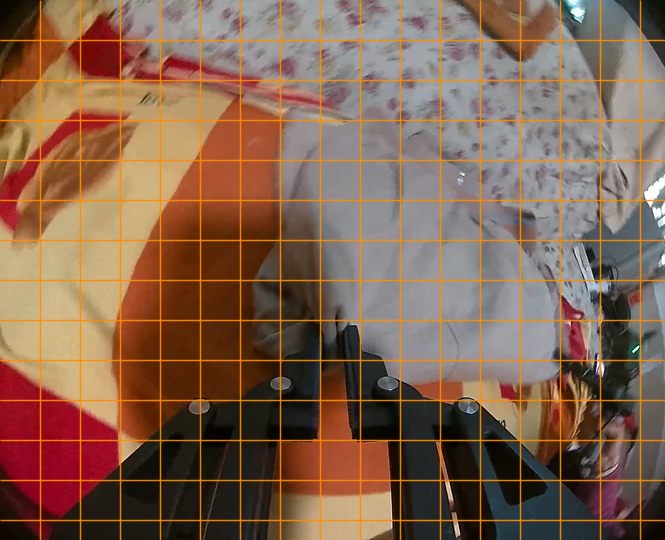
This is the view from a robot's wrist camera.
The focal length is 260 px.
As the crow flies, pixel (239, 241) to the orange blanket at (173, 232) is 42 millimetres.
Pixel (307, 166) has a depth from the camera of 182 millimetres.
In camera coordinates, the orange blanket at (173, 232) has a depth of 133 millimetres.
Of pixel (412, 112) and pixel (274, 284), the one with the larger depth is pixel (412, 112).
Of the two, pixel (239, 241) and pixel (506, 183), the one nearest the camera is pixel (239, 241).
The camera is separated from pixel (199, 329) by 117 millimetres.
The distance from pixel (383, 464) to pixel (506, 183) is 507 millimetres.
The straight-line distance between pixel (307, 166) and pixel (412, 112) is 240 millimetres.
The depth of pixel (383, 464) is 133 millimetres.
